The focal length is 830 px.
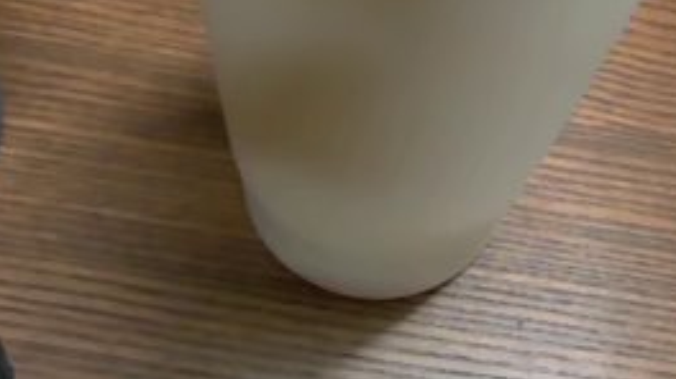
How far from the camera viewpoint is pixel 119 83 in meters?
0.239

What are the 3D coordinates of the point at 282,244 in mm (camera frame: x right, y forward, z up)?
(-12, 199, -12)

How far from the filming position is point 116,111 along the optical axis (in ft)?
0.770

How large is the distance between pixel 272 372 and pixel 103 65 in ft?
0.330

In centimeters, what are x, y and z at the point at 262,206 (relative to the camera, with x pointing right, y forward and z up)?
(-1.6, 18.9, -0.3)

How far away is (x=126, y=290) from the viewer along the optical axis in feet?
0.693

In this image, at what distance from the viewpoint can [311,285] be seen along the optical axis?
0.700 feet

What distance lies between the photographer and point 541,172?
9.08 inches

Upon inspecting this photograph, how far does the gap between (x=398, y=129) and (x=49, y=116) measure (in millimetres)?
136

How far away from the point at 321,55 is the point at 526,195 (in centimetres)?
12.5

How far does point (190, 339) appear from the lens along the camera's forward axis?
0.677 ft

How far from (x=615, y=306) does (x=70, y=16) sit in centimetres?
17.4

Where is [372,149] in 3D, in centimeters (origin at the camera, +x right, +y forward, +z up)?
(0.6, 13.6, 0.7)

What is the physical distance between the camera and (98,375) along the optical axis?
0.202m

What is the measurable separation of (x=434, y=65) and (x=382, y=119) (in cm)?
1.7

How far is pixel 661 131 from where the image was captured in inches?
9.41

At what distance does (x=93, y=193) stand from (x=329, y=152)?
0.102 meters

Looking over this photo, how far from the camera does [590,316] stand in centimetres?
21.2
